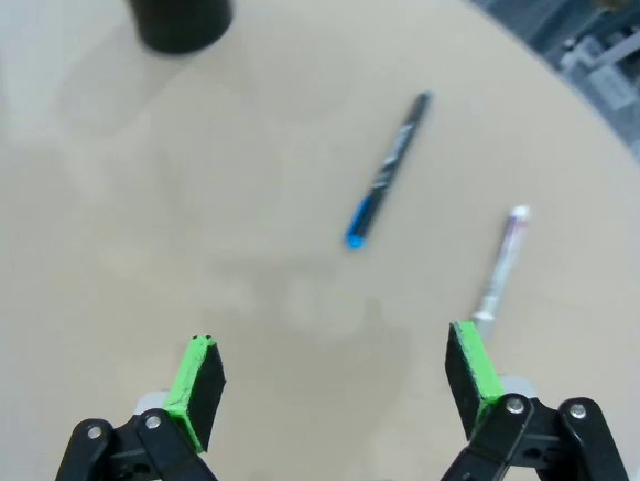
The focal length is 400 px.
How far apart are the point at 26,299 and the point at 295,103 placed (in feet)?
0.809

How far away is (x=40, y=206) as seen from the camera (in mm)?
244

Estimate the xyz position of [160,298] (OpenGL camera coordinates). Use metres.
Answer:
(-0.107, -0.038, -0.250)

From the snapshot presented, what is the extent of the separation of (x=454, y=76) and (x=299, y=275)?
206 millimetres

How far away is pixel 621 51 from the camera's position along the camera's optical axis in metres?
1.214

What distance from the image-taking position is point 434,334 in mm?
273

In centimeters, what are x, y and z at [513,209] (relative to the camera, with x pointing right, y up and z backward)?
(15.5, 2.6, -29.5)

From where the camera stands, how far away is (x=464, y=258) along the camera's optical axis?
28.3 cm

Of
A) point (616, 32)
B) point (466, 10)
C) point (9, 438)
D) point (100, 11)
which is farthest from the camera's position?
point (616, 32)

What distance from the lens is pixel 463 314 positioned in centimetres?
27.8

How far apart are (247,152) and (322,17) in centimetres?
13.3

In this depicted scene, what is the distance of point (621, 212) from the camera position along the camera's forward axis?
314mm

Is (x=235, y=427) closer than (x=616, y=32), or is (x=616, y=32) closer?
(x=235, y=427)

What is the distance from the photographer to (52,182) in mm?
247

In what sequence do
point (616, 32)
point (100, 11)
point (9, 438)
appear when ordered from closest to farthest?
point (9, 438)
point (100, 11)
point (616, 32)

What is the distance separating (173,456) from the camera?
78 millimetres

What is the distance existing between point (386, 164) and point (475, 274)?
10.5 centimetres

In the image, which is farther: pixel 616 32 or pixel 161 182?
pixel 616 32

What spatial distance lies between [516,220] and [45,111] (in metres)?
0.384

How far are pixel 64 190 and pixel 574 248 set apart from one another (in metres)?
0.413

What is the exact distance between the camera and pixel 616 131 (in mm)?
1354

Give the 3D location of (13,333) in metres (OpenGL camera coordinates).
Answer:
(-0.229, -0.068, -0.230)

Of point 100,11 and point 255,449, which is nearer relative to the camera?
point 255,449
